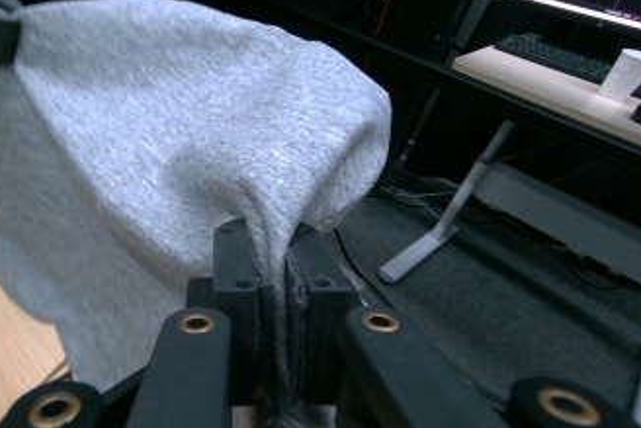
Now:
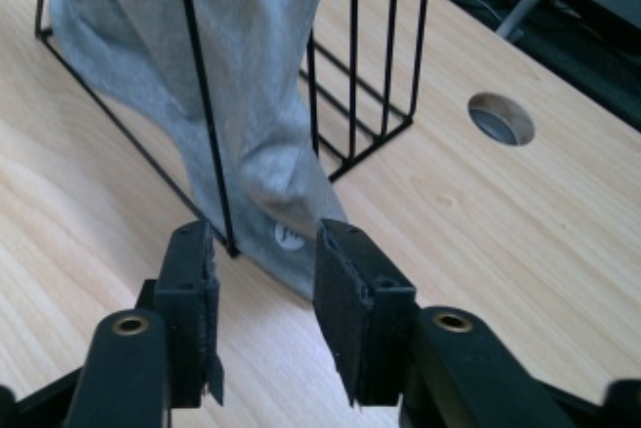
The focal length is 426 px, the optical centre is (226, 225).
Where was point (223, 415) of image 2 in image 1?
out of view
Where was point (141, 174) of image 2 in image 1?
out of view
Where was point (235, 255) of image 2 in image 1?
out of view
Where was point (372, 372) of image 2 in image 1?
on the gripper
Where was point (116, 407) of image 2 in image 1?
on the gripper
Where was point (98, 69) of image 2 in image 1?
hidden
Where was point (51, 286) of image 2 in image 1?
out of view
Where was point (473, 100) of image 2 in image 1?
hidden
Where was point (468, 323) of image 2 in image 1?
on the gripper
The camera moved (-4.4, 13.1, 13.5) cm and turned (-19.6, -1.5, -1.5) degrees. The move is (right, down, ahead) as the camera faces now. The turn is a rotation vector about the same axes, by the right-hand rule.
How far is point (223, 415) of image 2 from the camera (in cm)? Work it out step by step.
In image 1: out of view, so can't triangulate
Depth ≈ 17.8 cm
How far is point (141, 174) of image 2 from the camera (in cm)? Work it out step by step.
In image 1: out of view, so can't triangulate
Depth ≈ 23.0 cm
